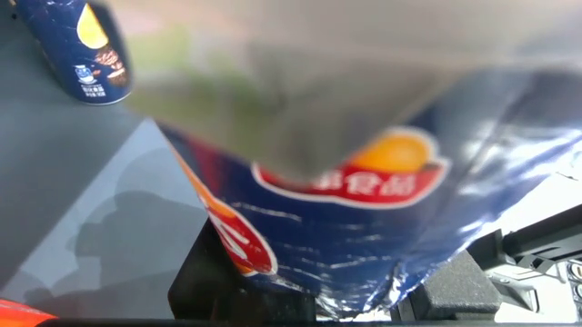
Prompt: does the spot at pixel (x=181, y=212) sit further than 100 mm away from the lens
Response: yep

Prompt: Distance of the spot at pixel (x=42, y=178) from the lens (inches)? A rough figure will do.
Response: 10

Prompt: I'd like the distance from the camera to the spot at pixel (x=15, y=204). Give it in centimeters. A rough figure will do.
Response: 23

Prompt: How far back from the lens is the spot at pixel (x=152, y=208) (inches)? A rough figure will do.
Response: 10

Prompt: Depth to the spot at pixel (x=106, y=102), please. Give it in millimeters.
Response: 293

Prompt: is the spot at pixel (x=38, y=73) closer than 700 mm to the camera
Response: yep

